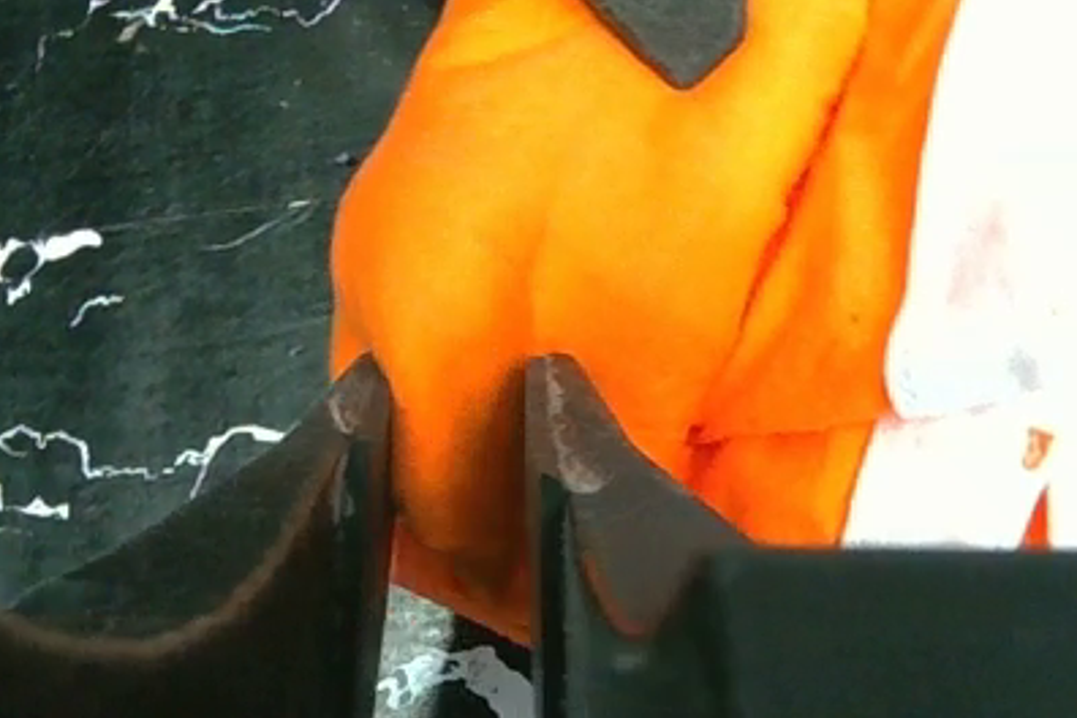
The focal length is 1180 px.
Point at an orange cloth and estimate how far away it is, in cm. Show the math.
Location: (651, 229)
Edge pixels: (351, 182), (897, 310)
Size in pixels = sqrt((897 - 351)^2 + (310 - 182)^2) = 561 px
Real size ≈ 6.8 cm
Distance = focal length * real size / size in pixels = 1180 * 6.8 / 561 = 14.3 cm
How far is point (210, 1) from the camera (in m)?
0.206
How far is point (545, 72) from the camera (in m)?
0.151
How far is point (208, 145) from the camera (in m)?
0.198
